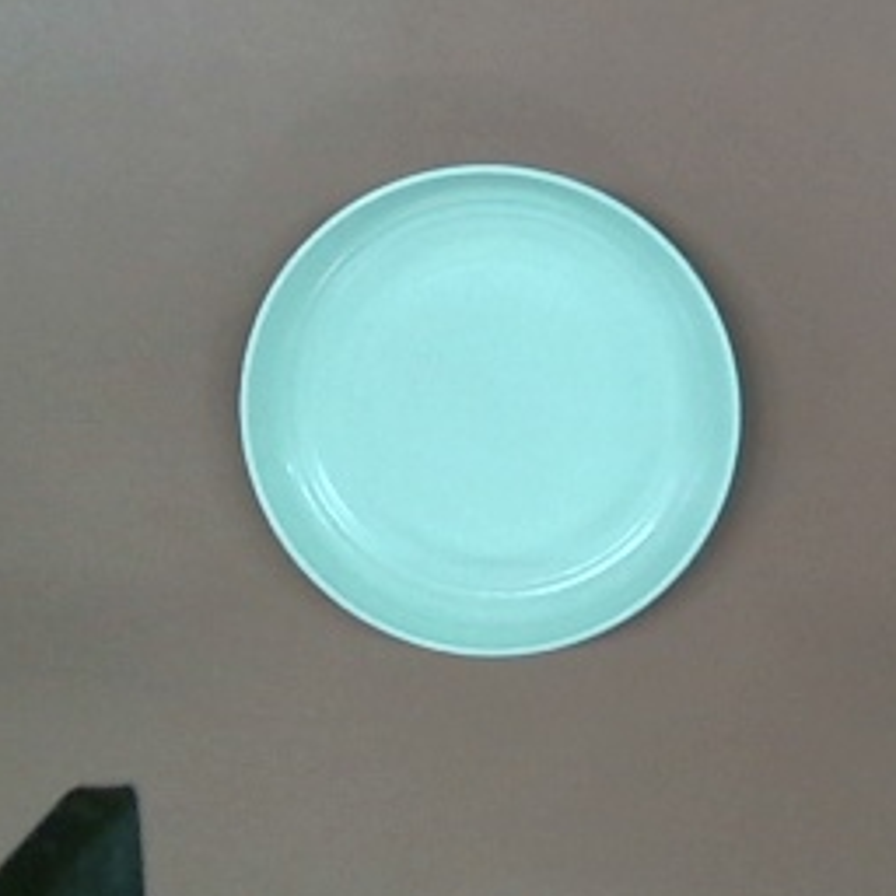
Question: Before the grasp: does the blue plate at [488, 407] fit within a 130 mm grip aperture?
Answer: nope

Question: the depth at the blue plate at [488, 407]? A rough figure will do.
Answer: That's 22 in.

